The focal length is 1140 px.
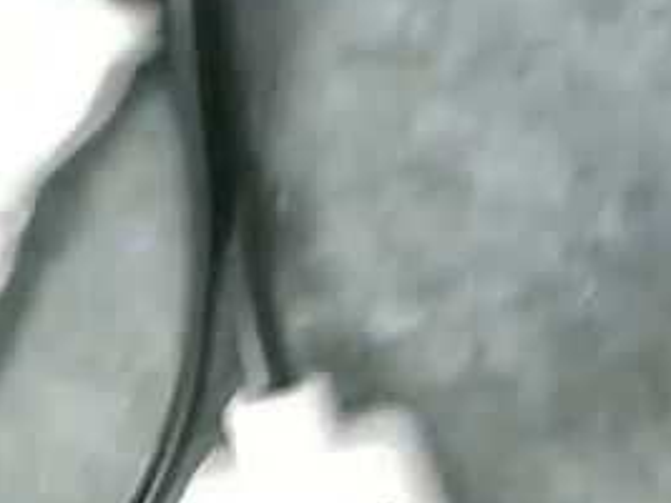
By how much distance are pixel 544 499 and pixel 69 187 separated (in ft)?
0.237

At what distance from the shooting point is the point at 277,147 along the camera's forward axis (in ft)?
0.451

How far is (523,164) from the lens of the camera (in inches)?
5.33

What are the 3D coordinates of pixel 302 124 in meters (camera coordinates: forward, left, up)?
(0.136, 0.004, 0.015)

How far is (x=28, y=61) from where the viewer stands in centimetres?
12.1

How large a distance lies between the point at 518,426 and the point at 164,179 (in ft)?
0.178

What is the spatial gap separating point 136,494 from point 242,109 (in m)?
0.054

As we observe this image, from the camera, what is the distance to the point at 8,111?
124 mm

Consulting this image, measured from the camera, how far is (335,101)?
135 mm

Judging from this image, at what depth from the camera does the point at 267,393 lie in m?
0.142

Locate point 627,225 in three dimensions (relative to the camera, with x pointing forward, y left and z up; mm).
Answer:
(137, -35, 3)

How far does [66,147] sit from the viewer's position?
0.129 m

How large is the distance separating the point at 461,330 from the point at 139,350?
0.134 feet

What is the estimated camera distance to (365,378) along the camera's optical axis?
0.479ft

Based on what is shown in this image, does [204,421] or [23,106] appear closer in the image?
[23,106]

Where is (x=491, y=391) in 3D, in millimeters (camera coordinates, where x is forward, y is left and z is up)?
(145, -20, -18)

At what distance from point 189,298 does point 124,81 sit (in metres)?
0.028

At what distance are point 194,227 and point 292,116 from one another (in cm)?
1.7

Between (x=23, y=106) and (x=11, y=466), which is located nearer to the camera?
(x=23, y=106)

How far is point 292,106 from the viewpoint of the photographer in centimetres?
13.6
